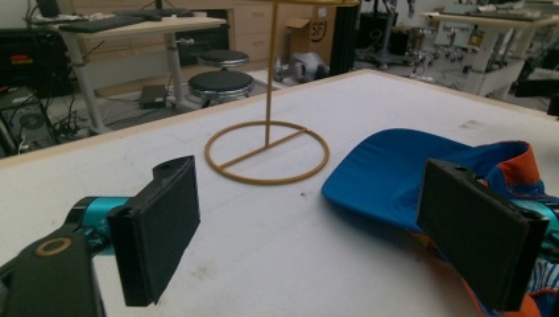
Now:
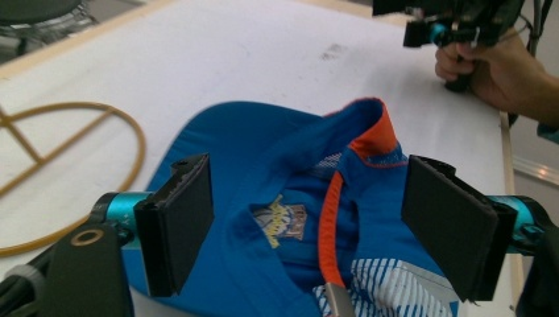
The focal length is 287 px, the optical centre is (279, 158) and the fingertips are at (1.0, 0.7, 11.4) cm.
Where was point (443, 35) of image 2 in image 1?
out of view
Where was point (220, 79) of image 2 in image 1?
[377, 127]
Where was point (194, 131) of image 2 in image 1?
[370, 143]
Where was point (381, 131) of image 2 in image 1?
[526, 161]
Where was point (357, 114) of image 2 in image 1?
[502, 152]
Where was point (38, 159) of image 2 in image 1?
[267, 144]
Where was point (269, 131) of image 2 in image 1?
[428, 151]
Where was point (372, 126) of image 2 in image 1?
[517, 156]
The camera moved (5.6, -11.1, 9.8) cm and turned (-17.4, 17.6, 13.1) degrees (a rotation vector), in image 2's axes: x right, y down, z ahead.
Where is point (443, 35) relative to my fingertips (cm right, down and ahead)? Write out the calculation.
Same point in image 1: out of view, so can't triangulate
Depth ≈ 24.5 cm
Right of the camera = (x - centre x) × depth / focal length = (443 - 279) × 24.5 / 287 = 14.0 cm
Down from the camera = (y - centre y) × depth / focal length = (35 - 158) × 24.5 / 287 = -10.5 cm
Offset = (right, down, depth) - fingertips = (14.0, -10.5, 24.5) - (1.0, 0.7, 11.4) = (13.0, -11.2, 13.1) cm
Between the fingers? no
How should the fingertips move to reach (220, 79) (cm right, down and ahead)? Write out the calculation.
Same point in image 1: (377, 127)
Lens distortion: small
Corrected for the turn = (377, 127) rotated by (17.4, -17.6, -13.1) degrees = (270, 24)
Disparity in y = 24 - 79 = -55 px
Pixels from centre = 24 - 158 = -134 px
Depth = (focal length × move down - pixels from centre × move ahead) / disparity = (287 × (-11.1) - (-134) × 9.8) / (-55) = (-3185.7 - (-1313.2)) / (-55) = -1872.5 / (-55) = 34.0 cm
Right of the camera = (x - centre x) × depth / focal length = (220 - 279) × 34.0 / 287 = -7.0 cm
Down from the camera = (y - centre y) × depth / focal length = (79 - 158) × 34.0 / 287 = -9.4 cm
Offset = (right, down, depth) - fingertips = (-7.0, -9.4, 34.0) - (1.0, 0.7, 11.4) = (-8.0, -10.1, 22.6) cm
Between the fingers? no
